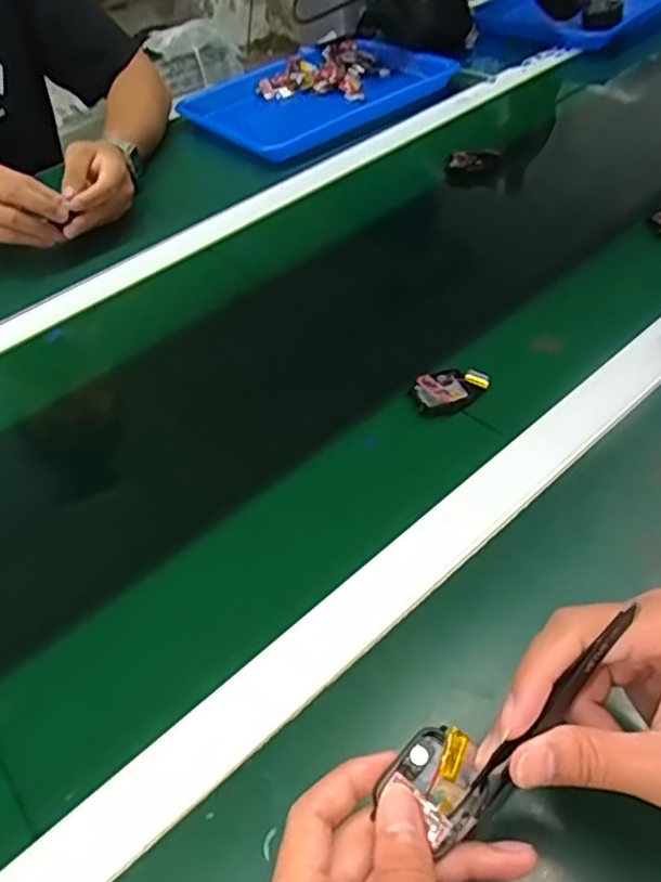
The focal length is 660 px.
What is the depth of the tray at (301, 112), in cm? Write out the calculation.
Endpoints: (179, 112), (458, 64)
Physical size ≈ 39.7 cm
Size in pixels = sqrt((458 - 179)^2 + (112 - 64)^2) = 283 px
Depth = focal length * physical size / size in pixels = 660 * 39.7 / 283 = 92.6 cm
